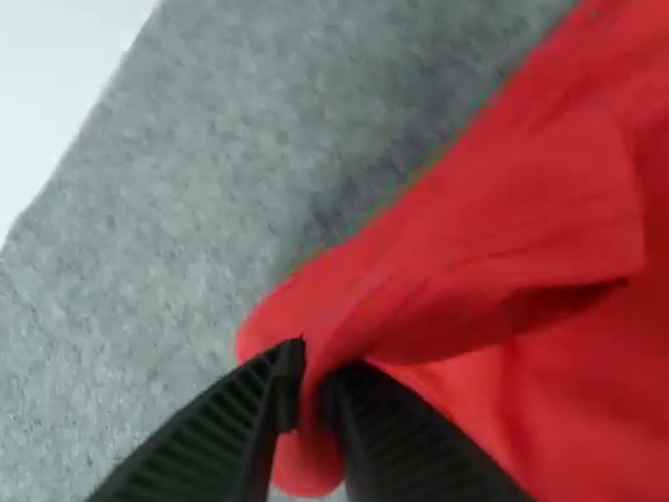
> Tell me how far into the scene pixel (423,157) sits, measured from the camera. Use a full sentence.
The z-distance from the camera to pixel (423,157) is 0.235m.
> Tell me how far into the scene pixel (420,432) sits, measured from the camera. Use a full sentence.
The z-distance from the camera to pixel (420,432) is 0.099m.
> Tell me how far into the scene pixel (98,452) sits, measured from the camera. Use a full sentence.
The z-distance from the camera to pixel (98,452) is 0.298m.
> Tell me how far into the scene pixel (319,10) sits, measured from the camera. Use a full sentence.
The z-distance from the camera to pixel (319,10) is 0.256m.
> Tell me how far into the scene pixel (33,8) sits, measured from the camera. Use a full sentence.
The z-distance from the camera to pixel (33,8) is 0.251m.
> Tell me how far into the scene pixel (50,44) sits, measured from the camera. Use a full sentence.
The z-distance from the camera to pixel (50,44) is 0.268m.
